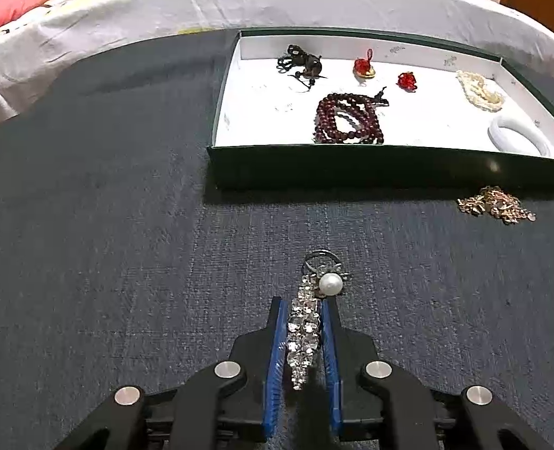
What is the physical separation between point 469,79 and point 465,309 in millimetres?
292

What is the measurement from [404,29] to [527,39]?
10.95 inches

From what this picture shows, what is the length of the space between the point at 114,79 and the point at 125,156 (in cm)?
18.5

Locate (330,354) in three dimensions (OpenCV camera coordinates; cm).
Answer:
(1.4, 3.6, 8.5)

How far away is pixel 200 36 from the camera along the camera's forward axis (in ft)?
1.365

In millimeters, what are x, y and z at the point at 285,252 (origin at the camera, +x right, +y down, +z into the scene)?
(5, 14, 170)

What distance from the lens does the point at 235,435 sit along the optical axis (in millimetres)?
64

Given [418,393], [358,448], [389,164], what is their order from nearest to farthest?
[418,393] → [358,448] → [389,164]

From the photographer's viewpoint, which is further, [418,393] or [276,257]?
[276,257]

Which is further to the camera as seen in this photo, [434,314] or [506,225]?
[506,225]

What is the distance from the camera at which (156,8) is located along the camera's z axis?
1.401ft

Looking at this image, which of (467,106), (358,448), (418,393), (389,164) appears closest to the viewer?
(418,393)

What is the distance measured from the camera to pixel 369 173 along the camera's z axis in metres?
0.184

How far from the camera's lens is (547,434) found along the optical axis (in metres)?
0.094

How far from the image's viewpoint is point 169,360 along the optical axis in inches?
5.27

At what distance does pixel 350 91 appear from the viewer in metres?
0.274

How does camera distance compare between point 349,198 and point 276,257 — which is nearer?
point 276,257

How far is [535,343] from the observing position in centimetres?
12.8

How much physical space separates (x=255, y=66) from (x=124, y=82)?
0.153m

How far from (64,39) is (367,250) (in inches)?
24.96

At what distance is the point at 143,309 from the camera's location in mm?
150

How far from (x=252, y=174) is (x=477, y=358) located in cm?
15.6

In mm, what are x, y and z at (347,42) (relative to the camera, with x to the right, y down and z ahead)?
(72, -198, 306)
